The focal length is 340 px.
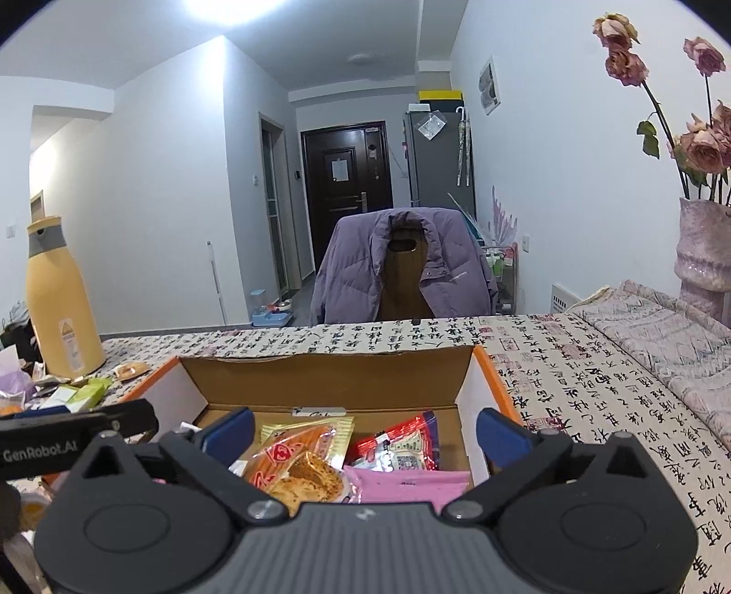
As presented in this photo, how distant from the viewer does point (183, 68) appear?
1.998 metres

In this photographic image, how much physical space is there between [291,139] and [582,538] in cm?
474.7

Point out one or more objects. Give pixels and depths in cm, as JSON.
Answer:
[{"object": "pink packet", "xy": [406, 488], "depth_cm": 17.7}, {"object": "red packet", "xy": [402, 446], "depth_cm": 24.1}, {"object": "orange pastry packet", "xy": [297, 466], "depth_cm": 21.0}]

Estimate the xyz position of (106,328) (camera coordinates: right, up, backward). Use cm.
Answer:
(-280.9, 2.5, -288.4)

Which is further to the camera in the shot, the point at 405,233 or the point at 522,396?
the point at 405,233

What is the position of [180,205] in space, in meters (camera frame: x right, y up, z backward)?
(-1.596, 1.070, -2.453)

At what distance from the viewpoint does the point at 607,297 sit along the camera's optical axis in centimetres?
62.1

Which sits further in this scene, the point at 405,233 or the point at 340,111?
the point at 340,111

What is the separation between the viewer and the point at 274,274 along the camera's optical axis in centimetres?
344.0

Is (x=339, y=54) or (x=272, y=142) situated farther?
(x=272, y=142)

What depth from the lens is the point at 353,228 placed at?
3.706 ft

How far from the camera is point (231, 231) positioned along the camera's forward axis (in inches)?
99.92

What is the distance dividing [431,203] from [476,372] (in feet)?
9.212

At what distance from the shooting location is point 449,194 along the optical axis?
9.064 ft

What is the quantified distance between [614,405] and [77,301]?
0.838 metres

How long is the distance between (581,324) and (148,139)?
11.073 feet

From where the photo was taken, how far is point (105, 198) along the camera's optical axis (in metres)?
2.415

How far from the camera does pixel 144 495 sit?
51 mm
